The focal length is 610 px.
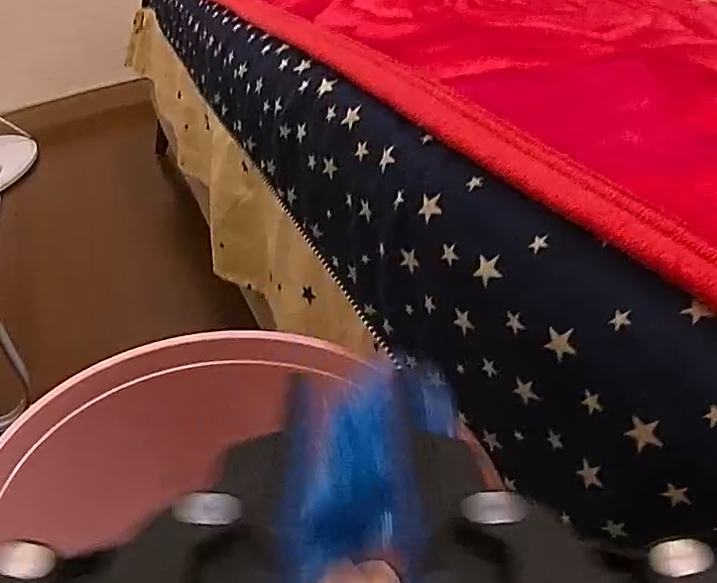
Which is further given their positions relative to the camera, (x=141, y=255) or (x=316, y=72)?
(x=141, y=255)

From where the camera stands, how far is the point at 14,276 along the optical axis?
971mm

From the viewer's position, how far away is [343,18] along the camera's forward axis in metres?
0.366

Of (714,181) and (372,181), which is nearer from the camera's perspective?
(714,181)

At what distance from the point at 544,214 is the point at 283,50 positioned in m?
0.246

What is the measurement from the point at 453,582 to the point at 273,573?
0.076 ft

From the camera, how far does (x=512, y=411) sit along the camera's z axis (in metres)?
0.229

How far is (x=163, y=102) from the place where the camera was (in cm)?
87.0

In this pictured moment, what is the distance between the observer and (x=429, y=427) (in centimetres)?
10.5

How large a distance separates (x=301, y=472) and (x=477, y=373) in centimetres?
16.2

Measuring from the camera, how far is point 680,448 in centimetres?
14.6

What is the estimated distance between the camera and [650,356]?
15.6 cm

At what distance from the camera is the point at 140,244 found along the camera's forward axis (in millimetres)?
1057

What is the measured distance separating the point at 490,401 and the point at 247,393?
148 mm

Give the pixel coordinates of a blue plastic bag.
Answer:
(346, 506)

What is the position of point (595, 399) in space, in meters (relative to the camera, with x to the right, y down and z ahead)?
(0.072, 0.034, 0.175)

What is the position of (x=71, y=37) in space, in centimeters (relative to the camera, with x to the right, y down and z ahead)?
(-73.8, -64.4, 134.5)

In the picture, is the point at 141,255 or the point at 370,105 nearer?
the point at 370,105
